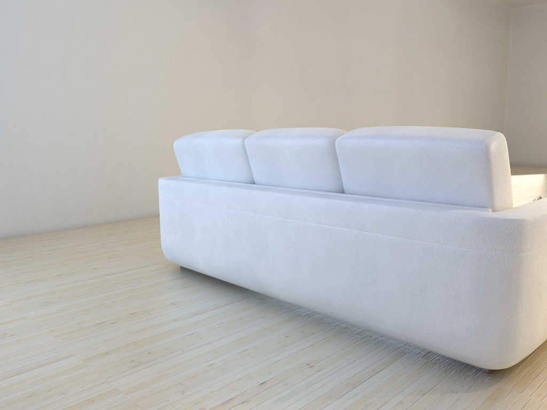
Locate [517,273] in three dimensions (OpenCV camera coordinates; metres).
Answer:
(0.76, 0.21, 1.48)

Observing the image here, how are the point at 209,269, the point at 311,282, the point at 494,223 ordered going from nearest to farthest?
the point at 494,223 < the point at 311,282 < the point at 209,269

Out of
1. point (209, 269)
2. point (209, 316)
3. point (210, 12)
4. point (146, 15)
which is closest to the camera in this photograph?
point (209, 316)

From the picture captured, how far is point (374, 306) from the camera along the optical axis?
5.98 feet

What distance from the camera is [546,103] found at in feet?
34.7

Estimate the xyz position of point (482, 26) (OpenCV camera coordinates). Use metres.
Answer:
(4.36, -3.72, 9.87)

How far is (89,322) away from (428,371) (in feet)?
4.76

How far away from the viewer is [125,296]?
2.48m

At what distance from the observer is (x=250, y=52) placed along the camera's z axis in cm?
556

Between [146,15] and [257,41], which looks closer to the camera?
[146,15]

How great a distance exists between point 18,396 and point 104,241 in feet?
7.52

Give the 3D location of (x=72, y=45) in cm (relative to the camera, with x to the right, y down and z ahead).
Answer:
(-175, -140, 414)

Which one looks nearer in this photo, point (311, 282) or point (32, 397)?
point (32, 397)

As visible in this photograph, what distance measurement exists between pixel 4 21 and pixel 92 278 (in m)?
2.38

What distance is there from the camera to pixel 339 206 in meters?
1.89

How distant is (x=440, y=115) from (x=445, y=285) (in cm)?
805

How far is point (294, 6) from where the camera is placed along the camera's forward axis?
5.99 meters

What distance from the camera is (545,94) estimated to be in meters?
10.6

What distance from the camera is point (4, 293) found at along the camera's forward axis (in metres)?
2.54

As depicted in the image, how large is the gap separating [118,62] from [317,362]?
369cm

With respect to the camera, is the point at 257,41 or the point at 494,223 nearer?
the point at 494,223

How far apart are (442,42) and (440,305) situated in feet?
27.1

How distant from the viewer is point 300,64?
6.17 m
